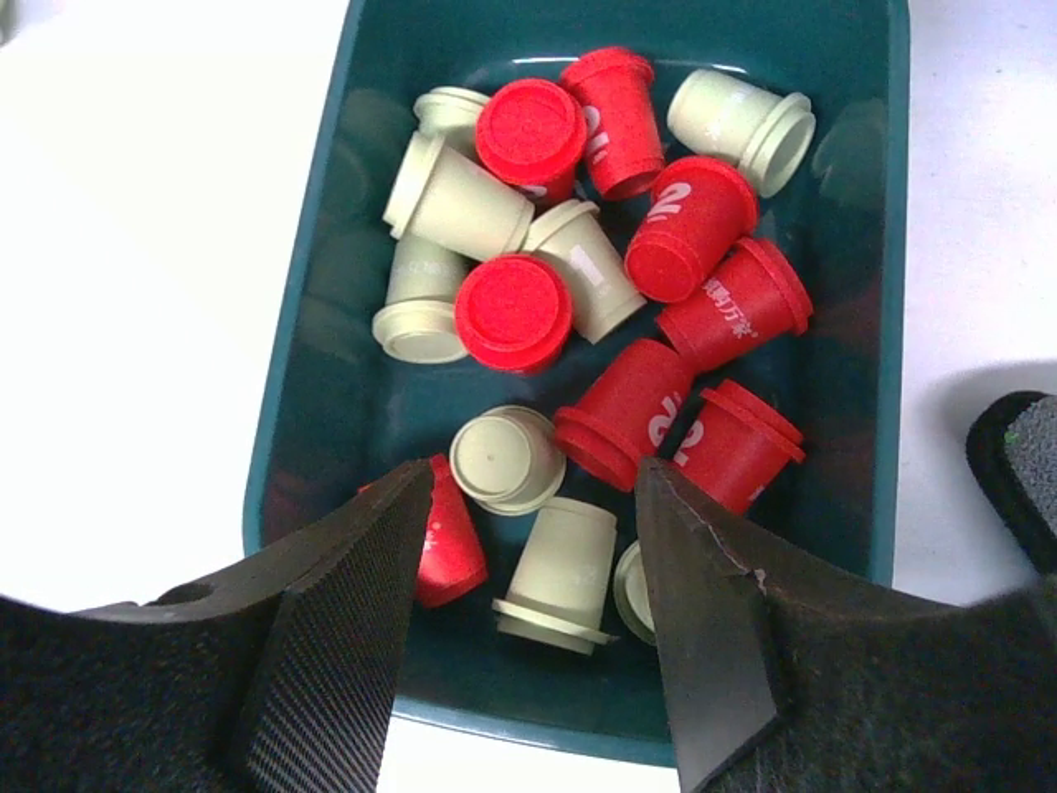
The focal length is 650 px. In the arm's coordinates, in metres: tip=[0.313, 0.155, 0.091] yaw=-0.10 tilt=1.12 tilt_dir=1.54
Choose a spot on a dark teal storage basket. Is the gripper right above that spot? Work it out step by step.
Dark teal storage basket: pixel (347, 413)
Going straight down, the gripper lands at: (540, 499)
Offset right in the picture ≈ -0.064 m
Offset up in the picture ≈ 0.028 m
Picture right, in the arm's axes = (cos(yaw), sin(yaw)) = (cos(-0.10), sin(-0.10)) = (0.995, -0.100)
Picture up, in the arm's axes = (-sin(yaw), cos(yaw)) = (0.100, 0.995)
Move = offset right × picture right + offset up × picture up = -0.064 × (0.995, -0.100) + 0.028 × (0.100, 0.995) = (-0.061, 0.034) m
New position = tip + move = (0.313, 0.155) + (-0.061, 0.034) = (0.252, 0.189) m
Distance to move = √((-0.061)² + 0.034²) = 0.070 m
Lined up (within 0.02 m)? 0.070 ≥ 0.02, so no
